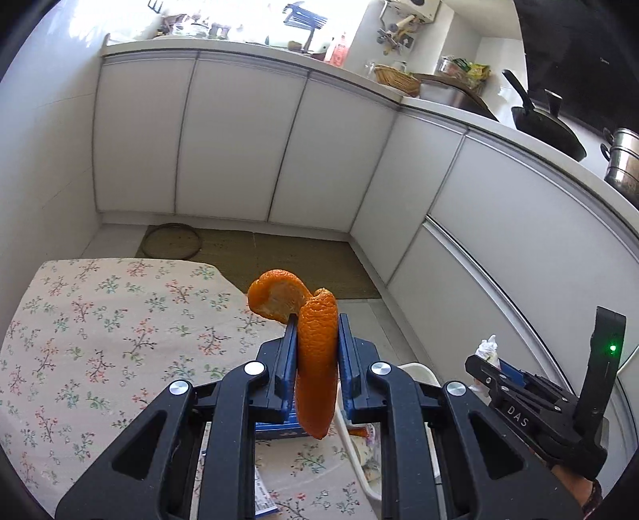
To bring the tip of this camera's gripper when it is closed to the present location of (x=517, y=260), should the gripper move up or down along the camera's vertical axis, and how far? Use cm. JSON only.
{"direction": "up", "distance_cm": 3.8}

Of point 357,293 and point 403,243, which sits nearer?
point 403,243

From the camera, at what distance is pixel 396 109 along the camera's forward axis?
2.770 feet

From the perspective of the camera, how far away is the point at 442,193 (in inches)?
26.75

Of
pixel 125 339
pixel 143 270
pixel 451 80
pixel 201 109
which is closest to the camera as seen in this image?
pixel 125 339

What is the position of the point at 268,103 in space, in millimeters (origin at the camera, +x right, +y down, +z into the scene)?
(-178, -552, 723)

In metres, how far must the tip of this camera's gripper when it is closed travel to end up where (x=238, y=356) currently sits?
0.269

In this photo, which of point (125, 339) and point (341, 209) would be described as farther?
point (341, 209)

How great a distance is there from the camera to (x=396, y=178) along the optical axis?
34.89 inches

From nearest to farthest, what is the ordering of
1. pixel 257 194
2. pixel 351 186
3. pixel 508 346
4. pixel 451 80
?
pixel 508 346, pixel 451 80, pixel 257 194, pixel 351 186

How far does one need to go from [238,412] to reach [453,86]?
95.4cm

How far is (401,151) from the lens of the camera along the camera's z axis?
849 mm

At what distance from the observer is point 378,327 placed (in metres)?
0.863

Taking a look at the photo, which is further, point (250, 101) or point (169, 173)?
point (169, 173)

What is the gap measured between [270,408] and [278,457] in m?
0.272

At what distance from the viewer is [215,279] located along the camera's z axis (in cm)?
45.4

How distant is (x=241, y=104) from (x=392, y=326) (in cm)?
97.8

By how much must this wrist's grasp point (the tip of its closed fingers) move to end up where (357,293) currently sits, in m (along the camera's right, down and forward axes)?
(0.154, 0.093, 0.850)

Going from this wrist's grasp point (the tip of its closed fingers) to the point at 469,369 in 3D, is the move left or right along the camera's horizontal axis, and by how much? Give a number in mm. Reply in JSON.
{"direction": "right", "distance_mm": 141}

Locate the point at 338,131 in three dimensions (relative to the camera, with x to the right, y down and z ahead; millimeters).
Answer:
(75, -504, 862)

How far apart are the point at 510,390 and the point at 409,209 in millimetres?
774

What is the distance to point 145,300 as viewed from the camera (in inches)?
13.51

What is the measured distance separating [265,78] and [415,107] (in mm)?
555

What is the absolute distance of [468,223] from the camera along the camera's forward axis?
0.590 meters

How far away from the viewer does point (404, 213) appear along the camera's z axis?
84.1 centimetres

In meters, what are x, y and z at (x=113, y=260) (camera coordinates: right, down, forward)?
(-0.414, -0.002, 0.366)

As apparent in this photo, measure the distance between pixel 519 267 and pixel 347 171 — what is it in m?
0.760
